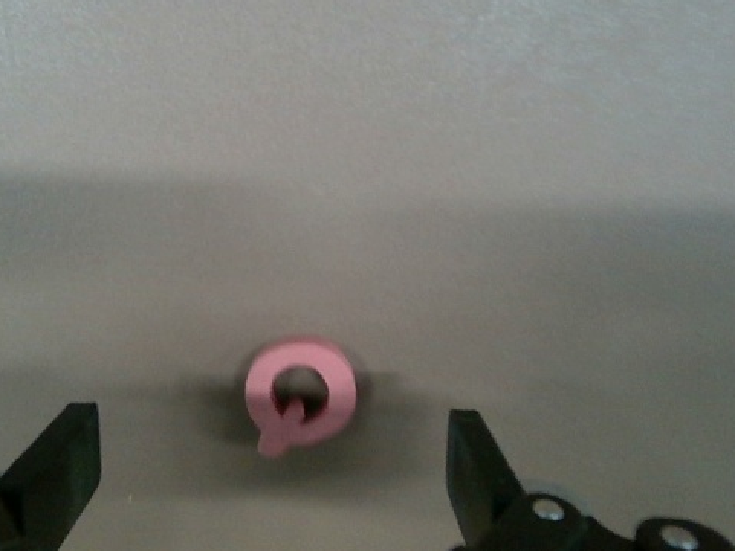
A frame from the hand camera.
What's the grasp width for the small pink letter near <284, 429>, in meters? 0.032 m
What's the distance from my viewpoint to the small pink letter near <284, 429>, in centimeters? 17.4 cm
